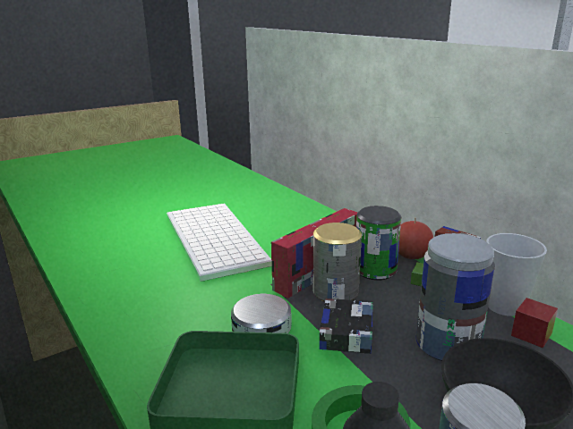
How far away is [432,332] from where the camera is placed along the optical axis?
2.086ft

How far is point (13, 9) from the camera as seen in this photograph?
243.9cm

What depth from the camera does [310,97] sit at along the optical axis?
1614 millimetres

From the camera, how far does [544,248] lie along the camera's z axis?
0.711 meters

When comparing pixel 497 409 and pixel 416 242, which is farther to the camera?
pixel 416 242

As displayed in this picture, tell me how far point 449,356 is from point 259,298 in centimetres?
28.1

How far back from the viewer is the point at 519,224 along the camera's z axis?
1.086 meters

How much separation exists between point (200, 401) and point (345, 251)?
0.290 meters

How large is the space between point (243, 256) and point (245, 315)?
0.695 feet

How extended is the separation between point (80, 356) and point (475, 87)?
1.550 metres

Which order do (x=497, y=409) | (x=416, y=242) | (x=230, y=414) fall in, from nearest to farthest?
(x=497, y=409) < (x=230, y=414) < (x=416, y=242)

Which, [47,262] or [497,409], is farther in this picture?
[47,262]

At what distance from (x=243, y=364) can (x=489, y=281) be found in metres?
0.326

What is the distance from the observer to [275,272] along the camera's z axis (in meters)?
0.798

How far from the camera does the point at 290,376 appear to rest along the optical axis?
0.625 m

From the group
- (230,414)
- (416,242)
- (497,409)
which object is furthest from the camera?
(416,242)

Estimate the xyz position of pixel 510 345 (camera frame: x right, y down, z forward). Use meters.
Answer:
(0.275, 0.161, 0.601)

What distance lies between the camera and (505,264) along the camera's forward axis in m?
0.702

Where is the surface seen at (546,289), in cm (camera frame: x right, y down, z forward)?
(56.9, 16.4, 106.7)

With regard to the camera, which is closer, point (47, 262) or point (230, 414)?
point (230, 414)

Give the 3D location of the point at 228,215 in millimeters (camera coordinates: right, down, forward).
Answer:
(-122, 3, 1068)

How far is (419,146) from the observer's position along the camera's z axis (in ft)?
4.187

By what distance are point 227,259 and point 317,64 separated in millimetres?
877
